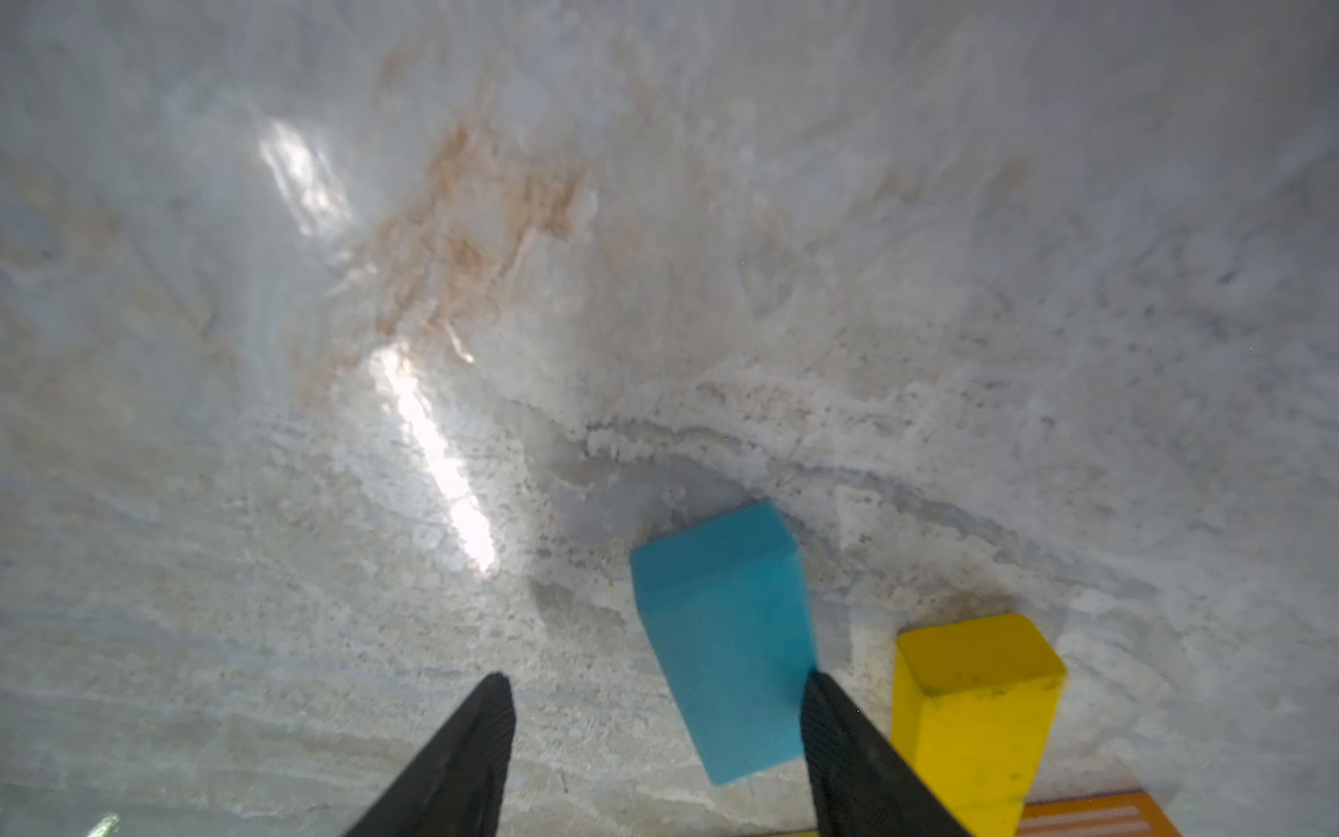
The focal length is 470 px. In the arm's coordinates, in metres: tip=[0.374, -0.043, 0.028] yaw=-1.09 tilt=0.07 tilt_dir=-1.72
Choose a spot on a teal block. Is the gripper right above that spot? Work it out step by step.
Teal block: pixel (725, 637)
Where the gripper would land: (661, 689)
Error right in the picture ≈ 0.011 m
Error up in the picture ≈ 0.019 m
Picture right, in the arm's axes = (cos(yaw), sin(yaw)) = (cos(-1.09), sin(-1.09)) = (0.462, -0.887)
Picture up, in the arm's axes = (-sin(yaw), cos(yaw)) = (0.887, 0.462)
Move = error right · picture right + error up · picture up = 0.011 · (0.462, -0.887) + 0.019 · (0.887, 0.462) = (0.022, -0.001) m
Goal = tip + move = (0.374, -0.043) + (0.022, -0.001) = (0.396, -0.044) m
Length of the move = √(0.022² + (-0.001)²) = 0.022 m
Lined up (within 0.02 m)? 0.022 ≥ 0.02, so no
